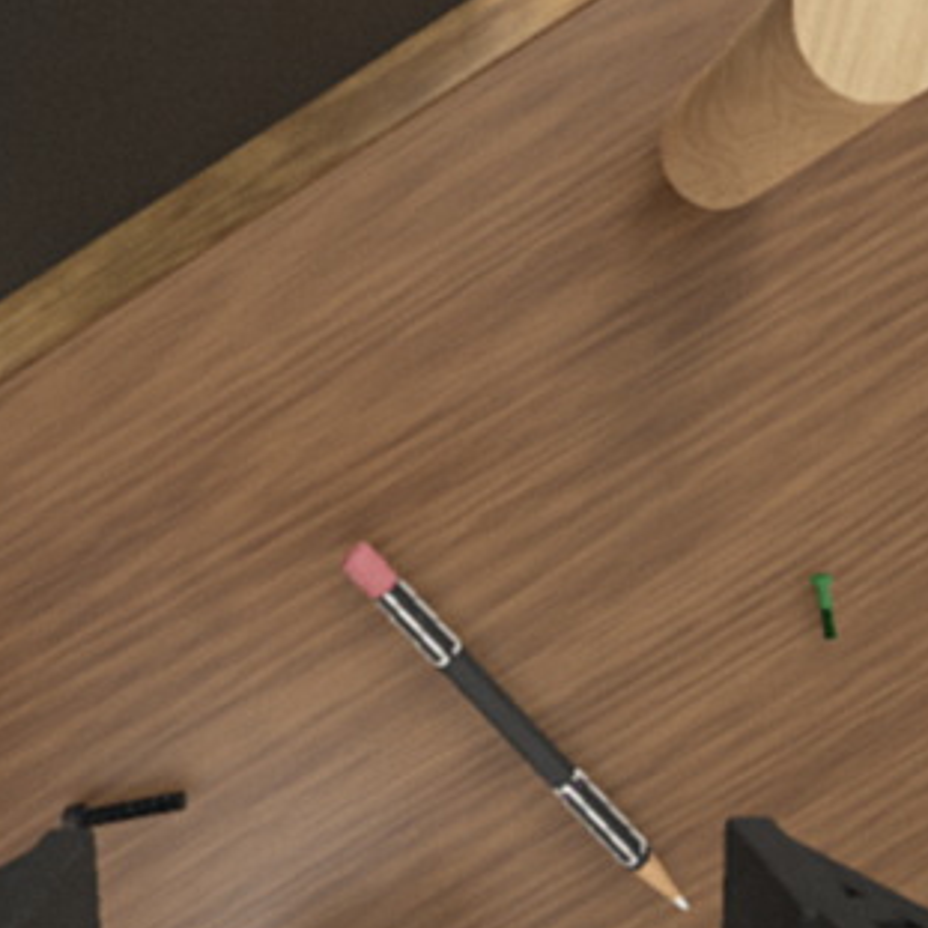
the bolt at 825,604 forward separation from fingertips along the gripper's axis (cm)	10.7
pixel 696,126 forward separation from fingertips along the gripper's axis (cm)	8.9
the cylinder forward separation from fingertips along the gripper's axis (cm)	5.0
